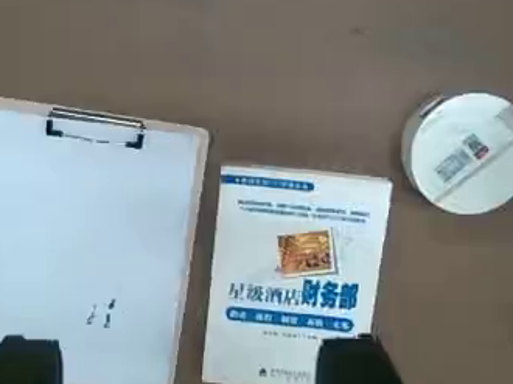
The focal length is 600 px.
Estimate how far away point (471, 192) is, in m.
0.57
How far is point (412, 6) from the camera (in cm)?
57.5
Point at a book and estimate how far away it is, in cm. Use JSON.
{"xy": [300, 233], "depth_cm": 60.7}
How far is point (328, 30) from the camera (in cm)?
58.0
